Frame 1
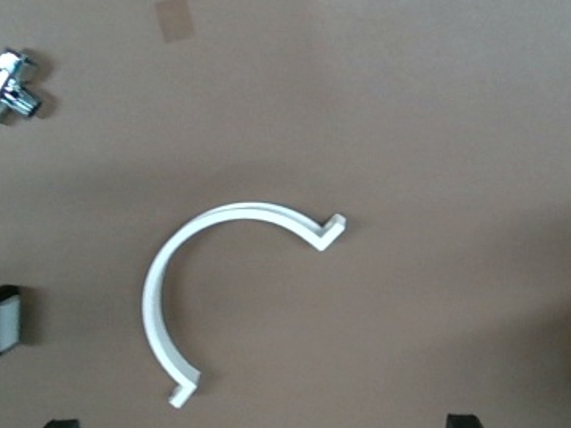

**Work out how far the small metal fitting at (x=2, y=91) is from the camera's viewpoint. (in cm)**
~44.5cm

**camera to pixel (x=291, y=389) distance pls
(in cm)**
~50.5cm

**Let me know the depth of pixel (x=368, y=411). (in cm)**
~50.8cm

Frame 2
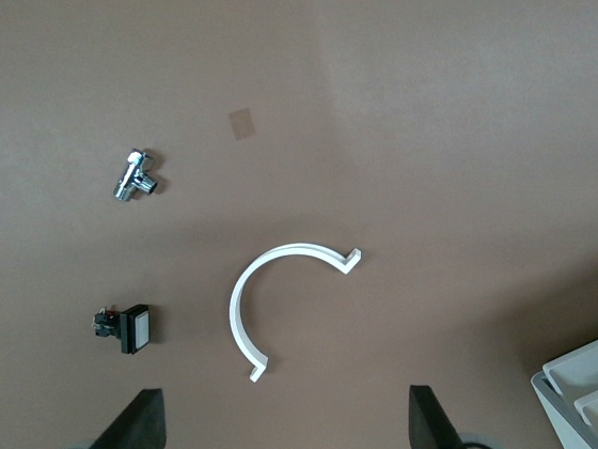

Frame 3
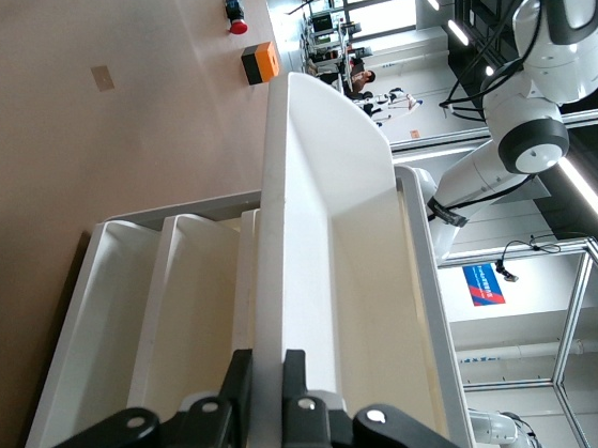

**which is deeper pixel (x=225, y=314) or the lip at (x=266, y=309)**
pixel (x=225, y=314)

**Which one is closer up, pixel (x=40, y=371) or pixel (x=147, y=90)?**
pixel (x=40, y=371)

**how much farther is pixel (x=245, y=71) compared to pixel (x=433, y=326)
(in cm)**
~68.6cm

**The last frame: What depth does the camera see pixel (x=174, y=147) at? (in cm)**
~55.0cm

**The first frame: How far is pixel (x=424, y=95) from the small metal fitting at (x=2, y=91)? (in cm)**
~30.7cm

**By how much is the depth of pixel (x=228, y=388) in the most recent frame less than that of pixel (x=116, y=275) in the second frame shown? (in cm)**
36.2cm

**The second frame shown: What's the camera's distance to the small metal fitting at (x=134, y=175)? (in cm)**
~46.2cm

